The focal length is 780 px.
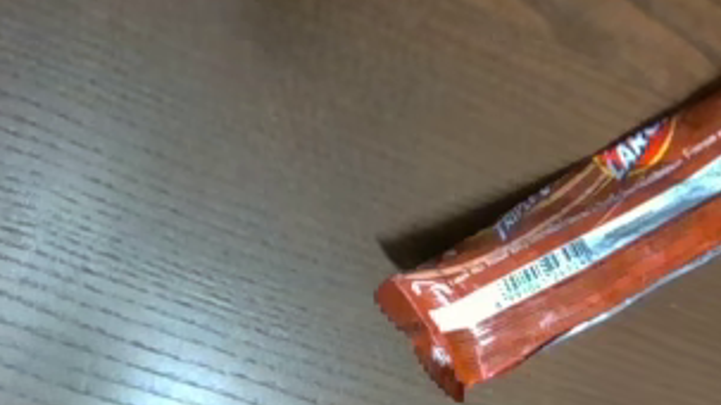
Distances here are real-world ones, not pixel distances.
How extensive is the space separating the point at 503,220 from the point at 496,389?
0.07m

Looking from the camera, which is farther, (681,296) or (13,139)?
(681,296)

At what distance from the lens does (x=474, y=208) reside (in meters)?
0.25

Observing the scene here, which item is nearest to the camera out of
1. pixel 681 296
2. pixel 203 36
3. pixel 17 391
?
pixel 203 36

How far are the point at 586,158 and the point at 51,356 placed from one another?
0.18m

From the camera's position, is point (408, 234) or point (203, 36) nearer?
point (203, 36)

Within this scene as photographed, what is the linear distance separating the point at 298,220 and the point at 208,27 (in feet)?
0.21

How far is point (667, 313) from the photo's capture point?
27.4 centimetres

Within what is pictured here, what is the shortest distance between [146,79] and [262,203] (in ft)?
0.16

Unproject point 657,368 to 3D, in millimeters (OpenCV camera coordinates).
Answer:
(112, 62, 280)

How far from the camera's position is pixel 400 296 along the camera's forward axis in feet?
0.78

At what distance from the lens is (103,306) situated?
0.24m

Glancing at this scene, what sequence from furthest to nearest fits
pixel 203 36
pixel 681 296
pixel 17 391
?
1. pixel 681 296
2. pixel 17 391
3. pixel 203 36

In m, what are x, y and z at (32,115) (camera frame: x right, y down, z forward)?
(-0.092, -0.024, 0.227)

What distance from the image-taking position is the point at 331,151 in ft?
0.79

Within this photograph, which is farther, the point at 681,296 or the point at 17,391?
the point at 681,296

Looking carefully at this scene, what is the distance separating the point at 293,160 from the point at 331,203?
18mm

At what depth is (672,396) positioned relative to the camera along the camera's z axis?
284 mm

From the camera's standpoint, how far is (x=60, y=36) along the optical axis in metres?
0.22

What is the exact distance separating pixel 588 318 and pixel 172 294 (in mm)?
132

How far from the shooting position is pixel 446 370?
0.803 feet

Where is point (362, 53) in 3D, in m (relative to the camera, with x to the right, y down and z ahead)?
(0.001, -0.044, 0.235)

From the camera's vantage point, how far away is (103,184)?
235 millimetres
